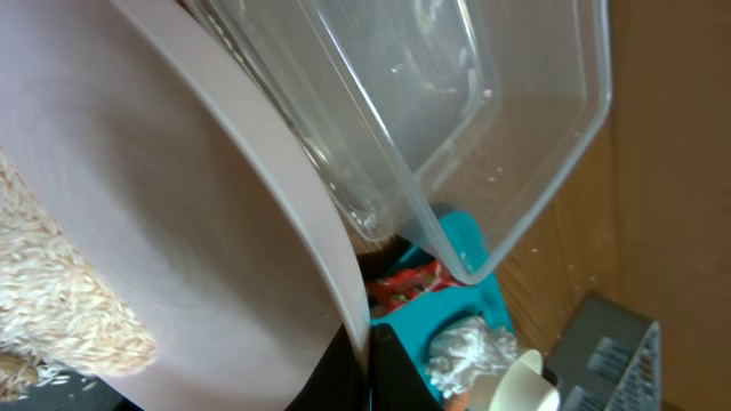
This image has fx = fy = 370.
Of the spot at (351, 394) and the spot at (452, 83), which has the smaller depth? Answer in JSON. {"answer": "spot at (351, 394)"}
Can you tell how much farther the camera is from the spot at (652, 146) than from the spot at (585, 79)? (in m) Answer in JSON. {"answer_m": 0.250}
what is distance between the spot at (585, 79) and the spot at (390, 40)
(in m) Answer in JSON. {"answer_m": 0.143}
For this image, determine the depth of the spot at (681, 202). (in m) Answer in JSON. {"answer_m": 0.543}
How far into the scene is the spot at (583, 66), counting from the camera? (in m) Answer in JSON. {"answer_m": 0.259}
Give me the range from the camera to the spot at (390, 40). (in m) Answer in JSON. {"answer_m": 0.266}
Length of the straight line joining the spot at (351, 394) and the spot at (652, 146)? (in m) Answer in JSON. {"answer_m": 0.615}
